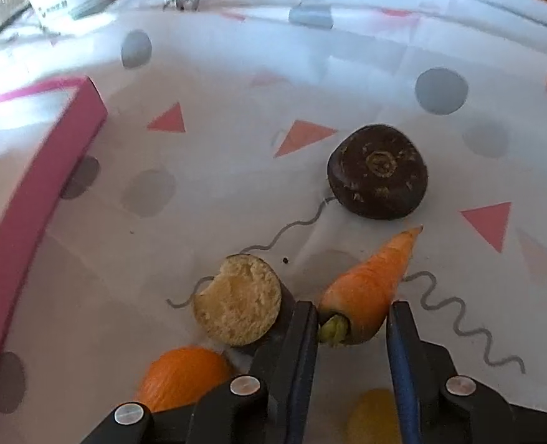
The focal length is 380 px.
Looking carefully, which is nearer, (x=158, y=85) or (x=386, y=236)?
(x=386, y=236)

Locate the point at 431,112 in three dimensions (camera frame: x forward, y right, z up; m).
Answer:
(0.193, 0.086, 0.061)

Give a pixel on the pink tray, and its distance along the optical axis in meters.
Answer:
[25,212], 0.171 meters

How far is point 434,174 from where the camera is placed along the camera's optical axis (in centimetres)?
17.5

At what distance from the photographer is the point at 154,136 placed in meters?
0.217

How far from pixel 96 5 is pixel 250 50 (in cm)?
28.0

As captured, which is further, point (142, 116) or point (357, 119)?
point (142, 116)

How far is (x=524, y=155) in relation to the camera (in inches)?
6.69

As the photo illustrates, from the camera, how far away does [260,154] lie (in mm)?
197

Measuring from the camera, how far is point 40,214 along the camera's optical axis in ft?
0.602

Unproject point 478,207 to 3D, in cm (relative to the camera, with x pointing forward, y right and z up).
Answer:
(16.1, 9.5, 0.6)

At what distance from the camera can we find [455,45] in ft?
0.616

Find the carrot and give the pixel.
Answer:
(371, 288)

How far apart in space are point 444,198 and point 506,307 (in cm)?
6.0

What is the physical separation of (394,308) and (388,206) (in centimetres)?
5.8

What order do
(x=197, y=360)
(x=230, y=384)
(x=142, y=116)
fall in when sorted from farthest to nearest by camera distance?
(x=142, y=116) → (x=197, y=360) → (x=230, y=384)

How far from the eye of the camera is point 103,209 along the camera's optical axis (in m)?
0.191

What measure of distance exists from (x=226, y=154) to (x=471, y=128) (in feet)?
0.439

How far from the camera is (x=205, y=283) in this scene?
0.530ft
